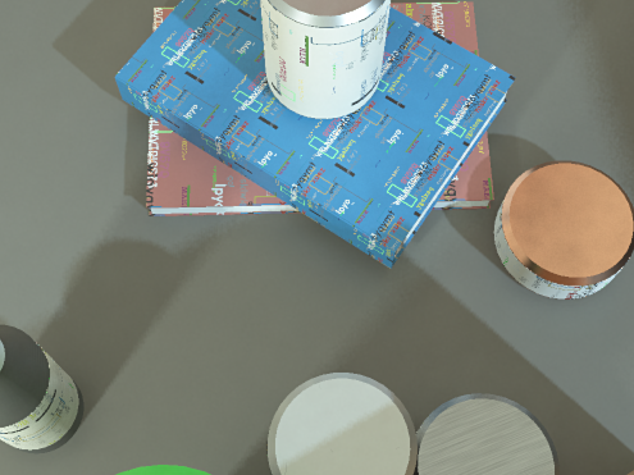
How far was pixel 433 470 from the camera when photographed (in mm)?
538

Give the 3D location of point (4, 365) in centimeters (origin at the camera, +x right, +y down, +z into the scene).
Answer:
(-15.2, 6.2, 46.9)

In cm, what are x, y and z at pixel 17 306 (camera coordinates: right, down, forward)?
(-18.9, 4.4, 60.8)

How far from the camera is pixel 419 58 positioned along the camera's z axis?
626 millimetres

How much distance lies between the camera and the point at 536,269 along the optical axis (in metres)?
0.58

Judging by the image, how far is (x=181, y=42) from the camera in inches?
24.76

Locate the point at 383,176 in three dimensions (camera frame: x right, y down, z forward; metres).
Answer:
(0.041, -0.038, 0.595)

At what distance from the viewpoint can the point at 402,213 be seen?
1.922ft

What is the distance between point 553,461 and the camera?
0.54 metres

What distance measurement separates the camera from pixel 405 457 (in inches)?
18.38

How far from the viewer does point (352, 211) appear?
1.922ft

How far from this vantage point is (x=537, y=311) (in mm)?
610
